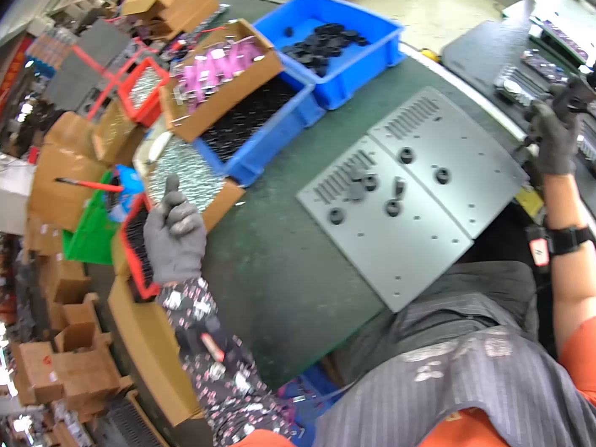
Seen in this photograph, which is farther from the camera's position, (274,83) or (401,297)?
(274,83)

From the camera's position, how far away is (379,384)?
0.254 meters

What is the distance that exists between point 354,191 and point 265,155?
0.164m

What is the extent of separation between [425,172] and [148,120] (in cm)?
63.6

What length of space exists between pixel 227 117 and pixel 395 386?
0.501m

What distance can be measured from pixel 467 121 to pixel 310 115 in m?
0.266

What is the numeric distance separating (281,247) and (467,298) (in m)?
0.343

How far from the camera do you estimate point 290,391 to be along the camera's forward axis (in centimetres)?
68.3

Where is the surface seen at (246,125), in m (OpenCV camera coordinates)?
(-0.099, -0.181, 0.453)

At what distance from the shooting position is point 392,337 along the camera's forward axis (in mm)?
396

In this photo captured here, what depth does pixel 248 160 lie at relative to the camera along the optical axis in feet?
1.301

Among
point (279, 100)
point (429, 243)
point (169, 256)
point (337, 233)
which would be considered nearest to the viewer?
point (169, 256)

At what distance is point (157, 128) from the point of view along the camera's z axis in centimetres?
56.2

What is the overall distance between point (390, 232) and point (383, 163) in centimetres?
10.4

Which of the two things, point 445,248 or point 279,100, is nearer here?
point 445,248

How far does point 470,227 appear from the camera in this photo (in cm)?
30.4

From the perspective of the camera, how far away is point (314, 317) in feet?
1.227

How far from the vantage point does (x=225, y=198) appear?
1.482 feet

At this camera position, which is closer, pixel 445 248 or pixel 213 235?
pixel 445 248

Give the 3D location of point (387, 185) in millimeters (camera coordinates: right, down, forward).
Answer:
(127, -55, 356)

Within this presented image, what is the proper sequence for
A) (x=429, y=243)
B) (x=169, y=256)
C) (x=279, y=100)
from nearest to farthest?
(x=169, y=256) → (x=429, y=243) → (x=279, y=100)

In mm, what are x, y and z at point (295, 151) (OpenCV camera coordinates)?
(-7, -126, 443)

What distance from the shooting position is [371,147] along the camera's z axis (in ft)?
1.233
